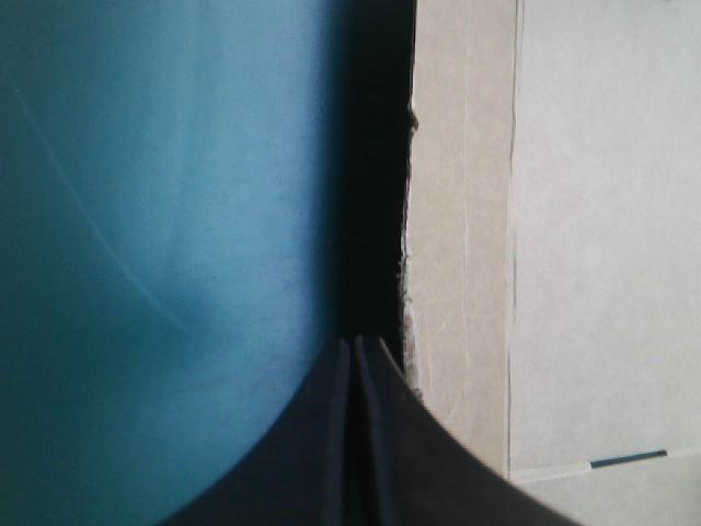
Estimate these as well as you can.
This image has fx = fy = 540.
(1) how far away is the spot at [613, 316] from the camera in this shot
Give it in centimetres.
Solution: The camera is 28.9 centimetres from the spot at [613, 316].
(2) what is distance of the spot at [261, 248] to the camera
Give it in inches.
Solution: 8.4 inches from the camera.
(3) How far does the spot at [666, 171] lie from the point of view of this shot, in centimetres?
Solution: It's 30.7 centimetres away.
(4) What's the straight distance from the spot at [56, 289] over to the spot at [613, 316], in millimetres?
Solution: That's roughly 263 millimetres.
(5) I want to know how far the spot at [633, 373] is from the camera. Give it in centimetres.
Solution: Approximately 29.4 centimetres.
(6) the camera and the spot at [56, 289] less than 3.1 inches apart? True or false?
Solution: False
